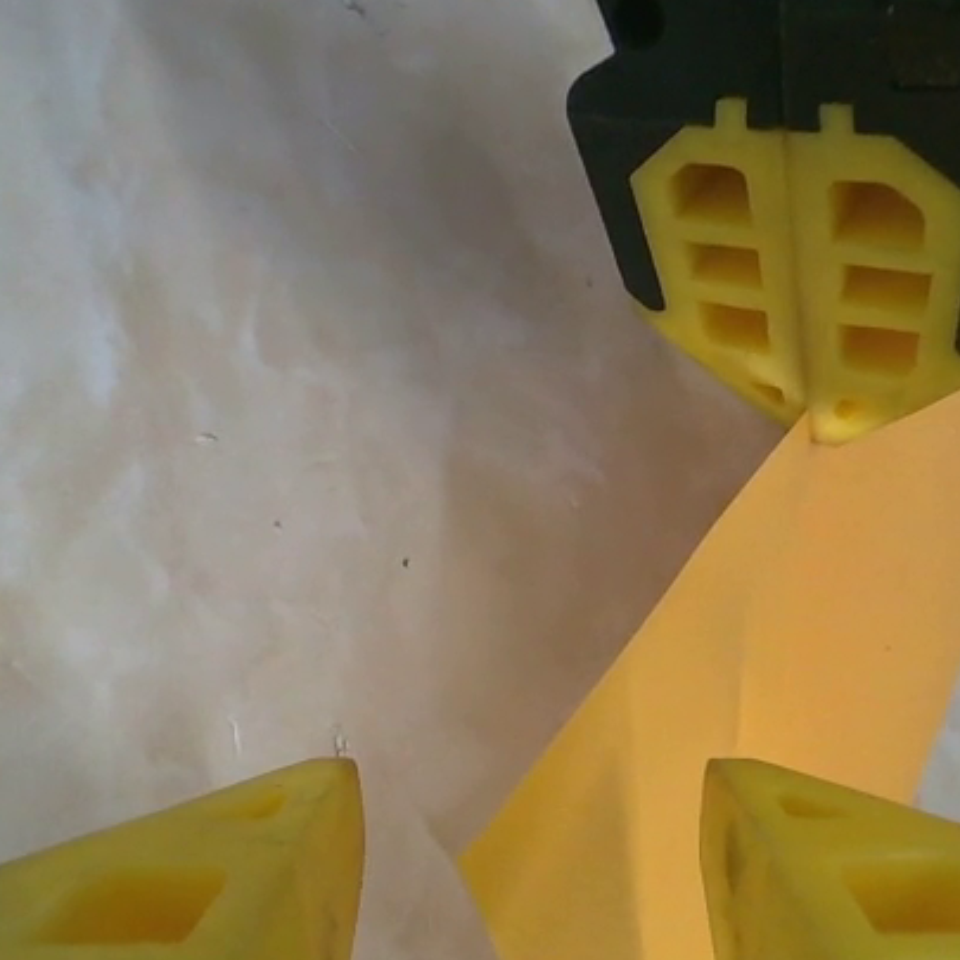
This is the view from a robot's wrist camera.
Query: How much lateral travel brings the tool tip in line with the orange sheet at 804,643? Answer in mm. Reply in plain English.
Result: The lateral move that lines the hand up with the orange sheet at 804,643 is 58 mm to the right.
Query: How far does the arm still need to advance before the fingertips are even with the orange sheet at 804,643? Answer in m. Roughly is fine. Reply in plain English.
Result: The forward offset of the orange sheet at 804,643 from the gripper's fingertips along the approach axis is 0.09 m.
